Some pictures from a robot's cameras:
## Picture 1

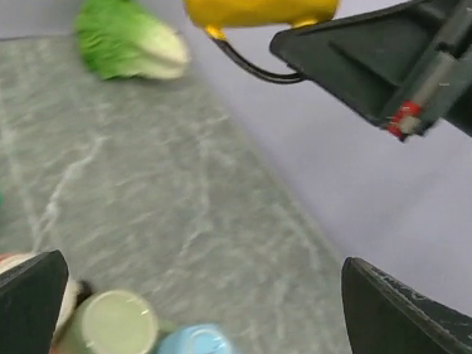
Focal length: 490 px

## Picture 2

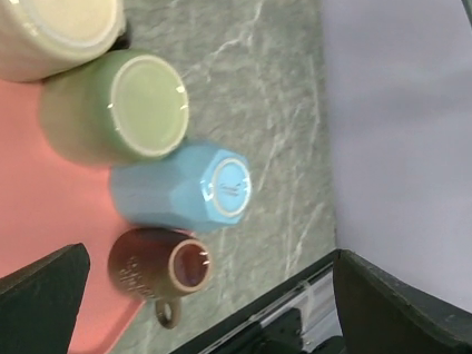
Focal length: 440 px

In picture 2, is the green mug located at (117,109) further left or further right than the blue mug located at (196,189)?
left

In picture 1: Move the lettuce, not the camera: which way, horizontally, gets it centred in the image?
right

